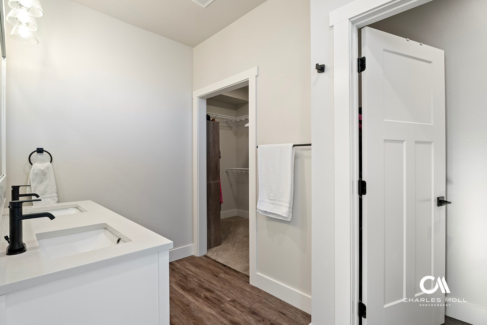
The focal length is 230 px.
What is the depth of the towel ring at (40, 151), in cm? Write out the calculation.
Edge pixels: (28, 156), (52, 156)
Actual span ≈ 20.5 cm
Span in pixels = 52 − 28 = 24 px
Distance = focal length × actual span ÷ span in pixels = 230 × 20.5 ÷ 24 = 196.5 cm
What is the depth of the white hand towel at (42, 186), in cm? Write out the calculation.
Edge pixels: (42, 163), (42, 204)
Actual span ≈ 34.9 cm
Span in pixels = 204 − 163 = 41 px
Distance = focal length × actual span ÷ span in pixels = 230 × 34.9 ÷ 41 = 195.8 cm
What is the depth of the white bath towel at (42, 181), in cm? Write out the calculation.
Edge pixels: (43, 163), (43, 204)
Actual span ≈ 35.0 cm
Span in pixels = 204 − 163 = 41 px
Distance = focal length × actual span ÷ span in pixels = 230 × 35.0 ÷ 41 = 196.3 cm
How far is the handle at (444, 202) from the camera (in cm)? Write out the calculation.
Edge pixels: (436, 202), (451, 202)
Actual span ≈ 10.5 cm
Span in pixels = 451 − 436 = 15 px
Distance = focal length × actual span ÷ span in pixels = 230 × 10.5 ÷ 15 = 161.0 cm
